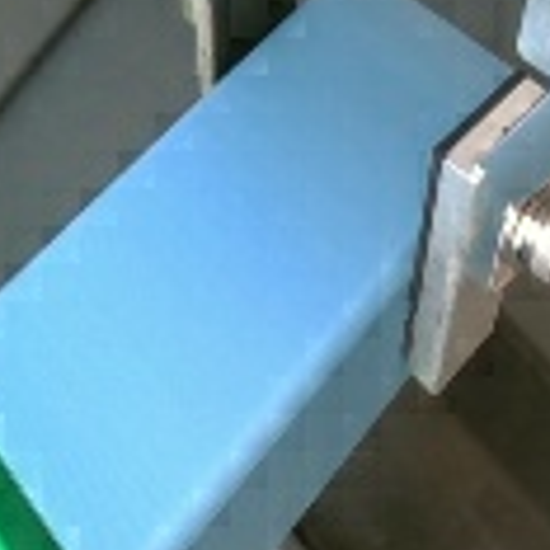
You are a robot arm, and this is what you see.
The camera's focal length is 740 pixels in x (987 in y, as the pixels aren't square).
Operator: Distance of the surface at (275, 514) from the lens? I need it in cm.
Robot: Approximately 12.9 centimetres
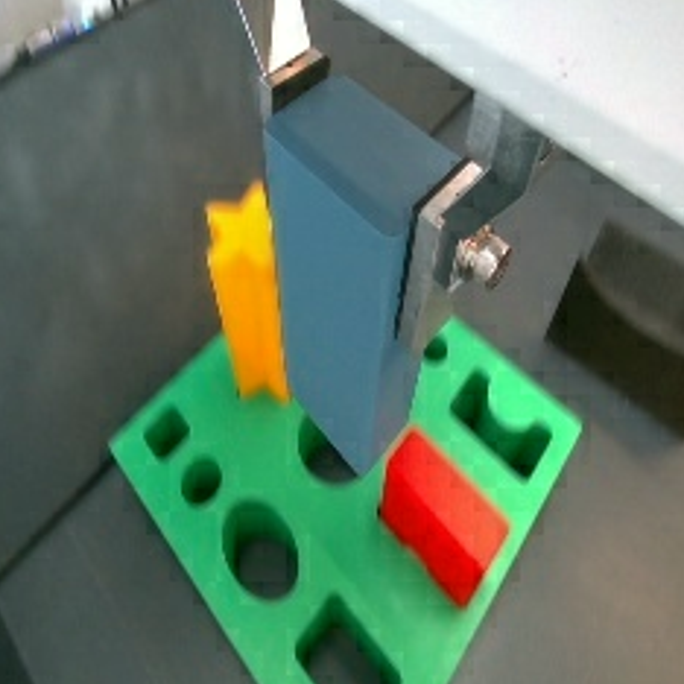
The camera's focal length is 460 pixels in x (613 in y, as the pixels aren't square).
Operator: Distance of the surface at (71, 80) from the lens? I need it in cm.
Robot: Approximately 33.4 centimetres
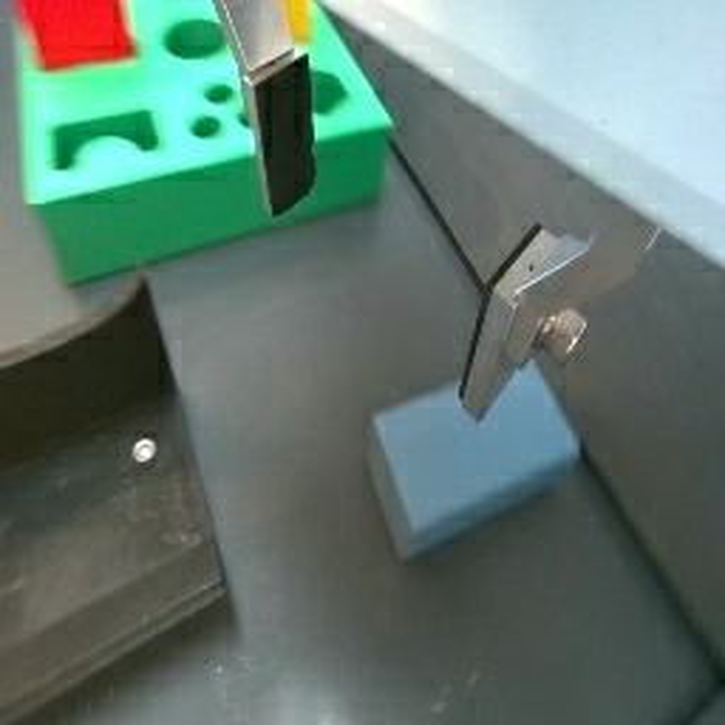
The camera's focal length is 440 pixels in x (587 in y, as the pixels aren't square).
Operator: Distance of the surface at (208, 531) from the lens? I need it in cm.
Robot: Approximately 21.5 centimetres
